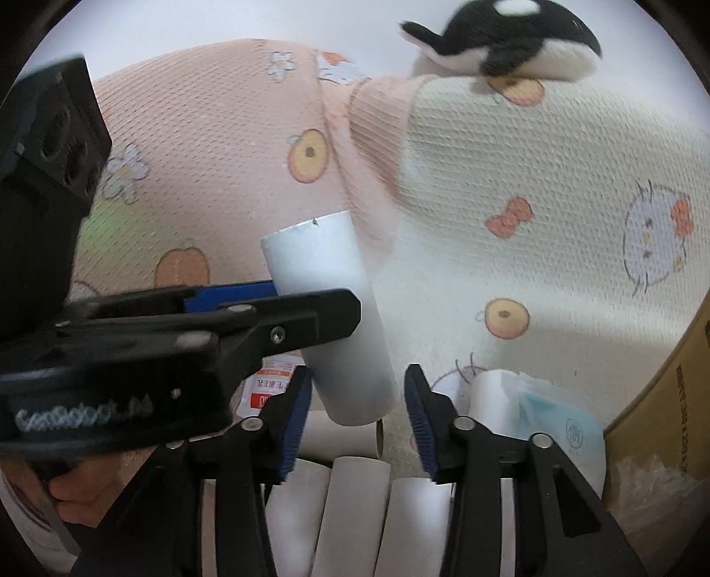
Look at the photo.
Input: Does point (x=433, y=97) or the blue mask packet located at (x=554, y=421) sit farther from the camera? Answer in a sentence.
Output: Comparing how far point (x=433, y=97) and the blue mask packet located at (x=554, y=421) are from the camera, the farther is point (x=433, y=97).
Input: Does point (x=373, y=70) or point (x=457, y=83) sit farther from the camera? Answer in a sentence.
Output: Comparing how far point (x=373, y=70) and point (x=457, y=83) are from the camera, the farther is point (x=373, y=70).
Input: Does point (x=221, y=248) or point (x=304, y=141) sit farther from the camera? Answer in a sentence.
Output: Comparing how far point (x=221, y=248) and point (x=304, y=141) are from the camera, the farther is point (x=304, y=141).
Input: How far does the blue mask packet located at (x=554, y=421) sit from point (x=433, y=97)? Answer in a sentence.
Output: From point (x=433, y=97) to the blue mask packet located at (x=554, y=421) it is 30.6 centimeters.
